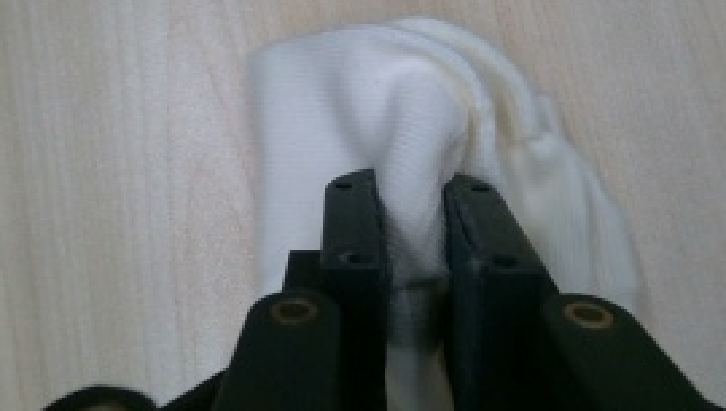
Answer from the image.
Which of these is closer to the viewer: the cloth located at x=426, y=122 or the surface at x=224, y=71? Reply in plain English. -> Of the cloth located at x=426, y=122 and the surface at x=224, y=71, the shallower in depth is the cloth located at x=426, y=122.
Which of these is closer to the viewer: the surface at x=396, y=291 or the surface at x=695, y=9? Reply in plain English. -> Of the surface at x=396, y=291 and the surface at x=695, y=9, the shallower in depth is the surface at x=396, y=291.
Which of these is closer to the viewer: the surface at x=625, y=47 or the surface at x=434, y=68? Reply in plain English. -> Of the surface at x=625, y=47 and the surface at x=434, y=68, the shallower in depth is the surface at x=434, y=68.
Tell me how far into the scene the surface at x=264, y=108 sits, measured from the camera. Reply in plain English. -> Along the camera's viewing axis, the surface at x=264, y=108 is 4.4 inches out.
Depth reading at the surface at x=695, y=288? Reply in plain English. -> From the lens, the surface at x=695, y=288 is about 5.2 inches away.
